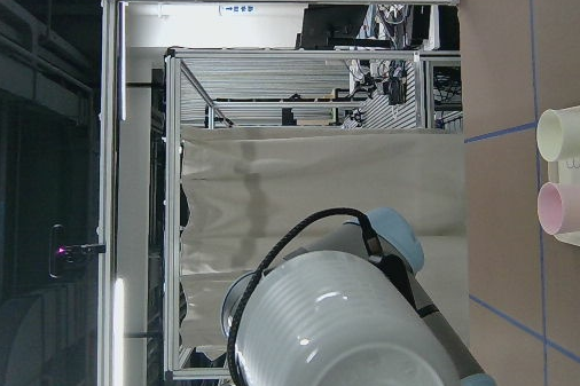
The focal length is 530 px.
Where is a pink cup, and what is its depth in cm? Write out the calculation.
Location: (561, 203)
Edges: (562, 233), (564, 185)
Span in pixels = √((564 − 562)² + (233 − 185)²) = 48 px
Physical span ≈ 6.8 cm
Distance = focal length × physical span ÷ span in pixels = 530 × 6.8 ÷ 48 = 75.1 cm
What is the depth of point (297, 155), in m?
1.915
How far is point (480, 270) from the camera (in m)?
1.271
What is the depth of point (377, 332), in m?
0.235
